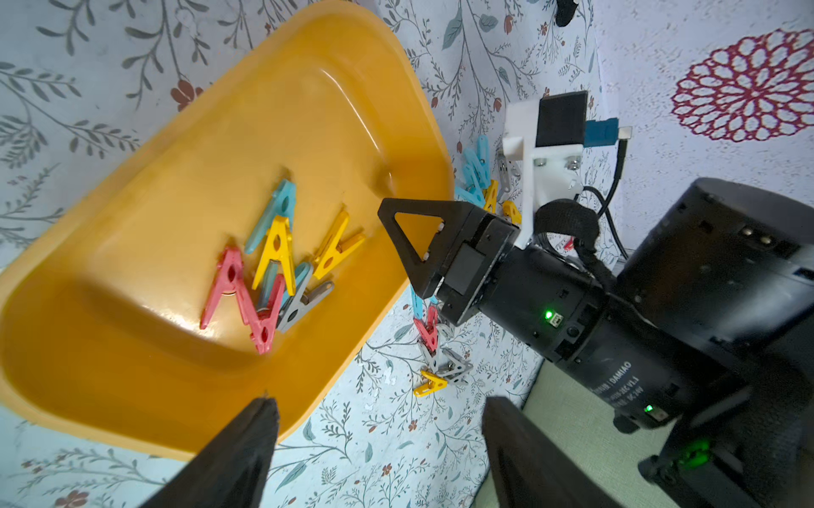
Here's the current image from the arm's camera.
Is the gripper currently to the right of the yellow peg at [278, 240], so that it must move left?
yep
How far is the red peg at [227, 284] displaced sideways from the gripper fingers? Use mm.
left 109
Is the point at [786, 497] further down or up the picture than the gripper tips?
down
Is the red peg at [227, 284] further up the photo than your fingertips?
yep
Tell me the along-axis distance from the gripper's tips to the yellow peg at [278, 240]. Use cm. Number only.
13
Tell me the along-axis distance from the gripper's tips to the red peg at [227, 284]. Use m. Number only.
0.10
